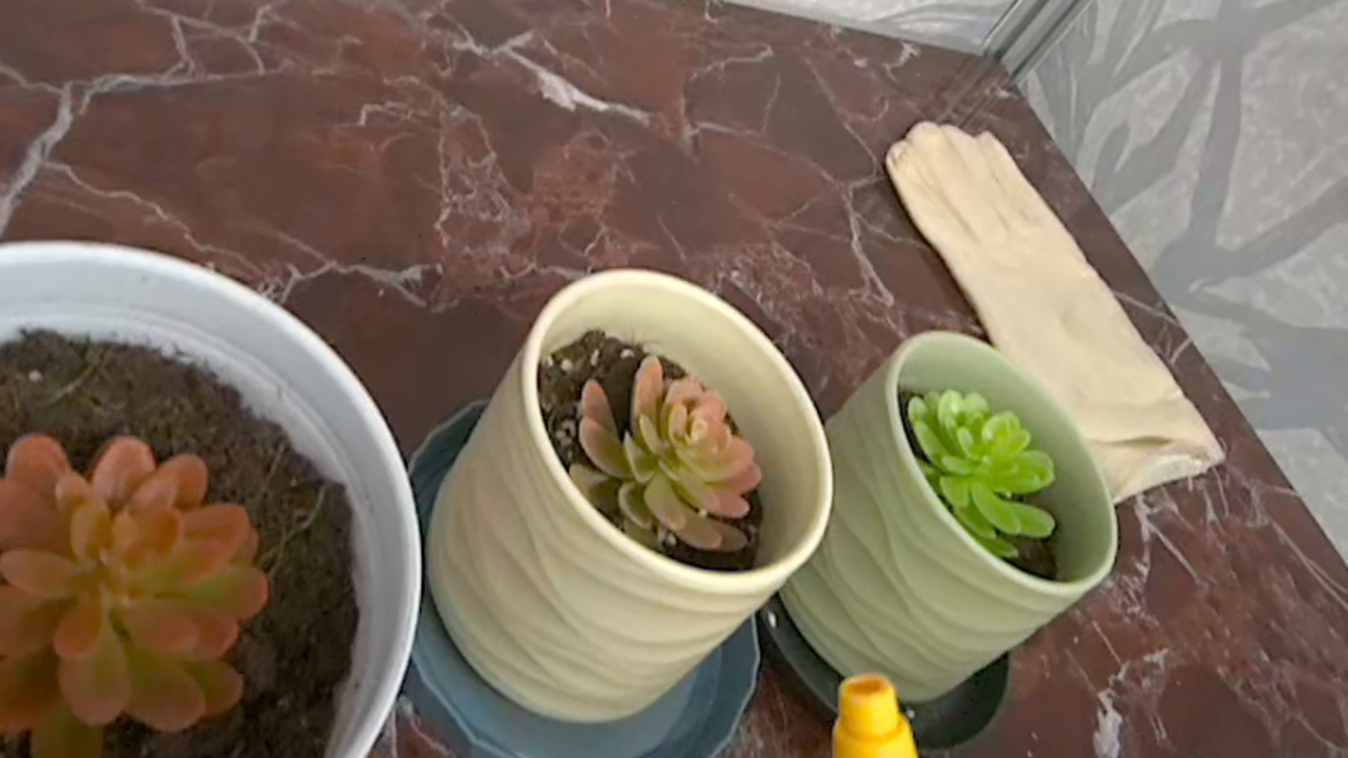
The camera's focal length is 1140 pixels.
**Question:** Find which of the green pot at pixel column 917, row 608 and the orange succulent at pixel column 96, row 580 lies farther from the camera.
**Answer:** The green pot

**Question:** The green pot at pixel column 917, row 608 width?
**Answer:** Approx. 13.1 cm

